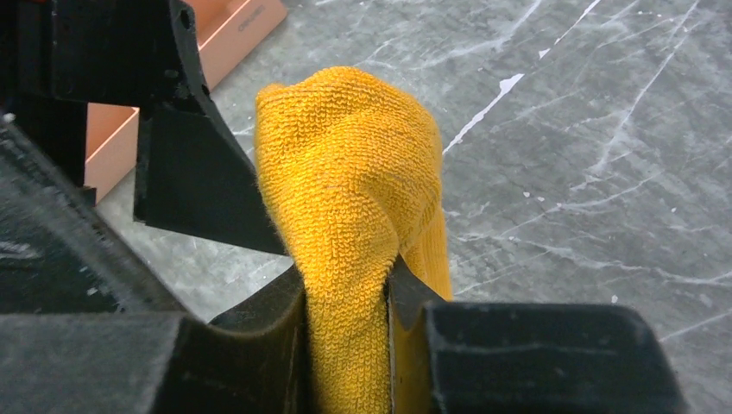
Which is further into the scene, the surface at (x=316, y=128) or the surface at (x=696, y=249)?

surface at (x=696, y=249)

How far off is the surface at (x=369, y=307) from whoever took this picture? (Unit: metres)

0.092

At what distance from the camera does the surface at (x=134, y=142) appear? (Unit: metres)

0.353

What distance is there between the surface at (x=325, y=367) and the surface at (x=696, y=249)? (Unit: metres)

0.283

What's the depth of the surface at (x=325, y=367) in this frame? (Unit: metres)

0.090

